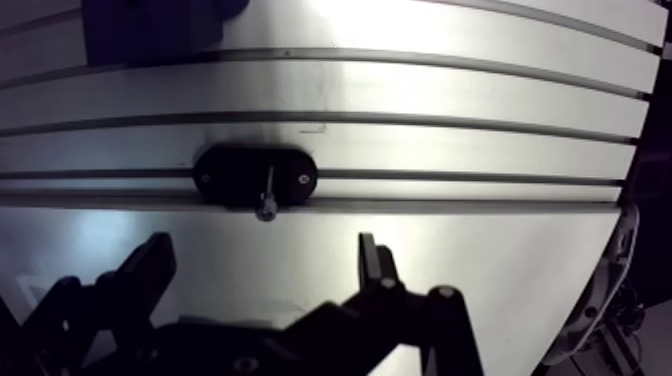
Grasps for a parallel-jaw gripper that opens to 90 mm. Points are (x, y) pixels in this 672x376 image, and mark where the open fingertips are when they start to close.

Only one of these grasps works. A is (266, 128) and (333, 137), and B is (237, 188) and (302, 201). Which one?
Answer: B

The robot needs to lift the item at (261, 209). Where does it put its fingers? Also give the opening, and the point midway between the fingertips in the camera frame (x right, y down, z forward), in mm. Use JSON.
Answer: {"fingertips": [[250, 180], [293, 197]], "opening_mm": 37, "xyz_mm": [-47, -8, 298]}

